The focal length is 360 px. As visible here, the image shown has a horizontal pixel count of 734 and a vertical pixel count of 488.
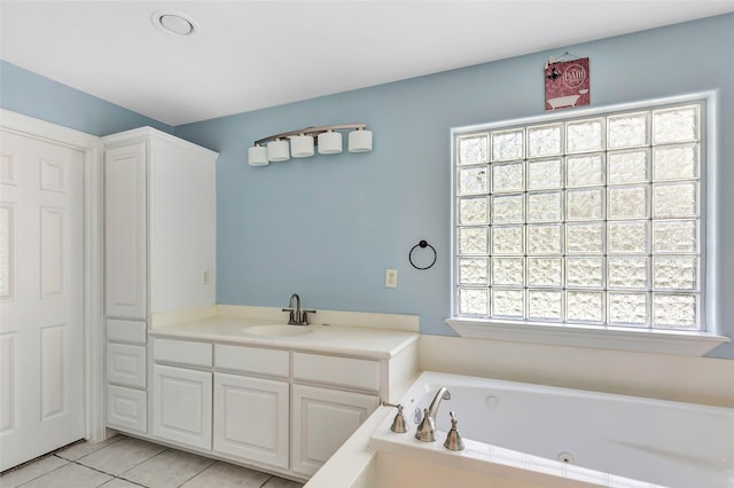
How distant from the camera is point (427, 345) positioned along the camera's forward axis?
2.17 metres

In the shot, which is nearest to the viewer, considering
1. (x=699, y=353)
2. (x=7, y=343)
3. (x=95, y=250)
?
(x=699, y=353)

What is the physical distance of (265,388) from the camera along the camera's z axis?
1.96 metres

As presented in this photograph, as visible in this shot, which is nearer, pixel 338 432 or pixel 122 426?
pixel 338 432

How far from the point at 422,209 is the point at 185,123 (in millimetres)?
2100

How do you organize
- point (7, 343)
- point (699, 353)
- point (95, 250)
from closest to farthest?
point (699, 353)
point (7, 343)
point (95, 250)

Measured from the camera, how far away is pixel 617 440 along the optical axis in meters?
1.64

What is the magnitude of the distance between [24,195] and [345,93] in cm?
201

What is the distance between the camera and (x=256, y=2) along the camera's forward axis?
5.19ft

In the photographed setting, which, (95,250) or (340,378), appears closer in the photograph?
(340,378)

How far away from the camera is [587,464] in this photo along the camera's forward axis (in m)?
1.67

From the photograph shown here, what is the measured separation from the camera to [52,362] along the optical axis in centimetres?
226

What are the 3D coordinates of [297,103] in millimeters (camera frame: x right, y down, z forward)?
(-491, -995, 2582)

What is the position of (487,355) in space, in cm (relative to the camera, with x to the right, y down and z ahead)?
(68, 63, 204)

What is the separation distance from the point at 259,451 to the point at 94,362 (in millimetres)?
1367

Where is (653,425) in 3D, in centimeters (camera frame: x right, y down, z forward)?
(126, 80, 160)

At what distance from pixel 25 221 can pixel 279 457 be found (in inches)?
78.3

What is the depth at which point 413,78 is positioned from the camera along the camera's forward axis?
7.35 feet

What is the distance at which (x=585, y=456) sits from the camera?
167cm

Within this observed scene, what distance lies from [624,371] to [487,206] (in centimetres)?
108

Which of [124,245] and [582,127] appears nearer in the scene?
[582,127]

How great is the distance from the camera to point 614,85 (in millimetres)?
1838

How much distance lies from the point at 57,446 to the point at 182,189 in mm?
1782
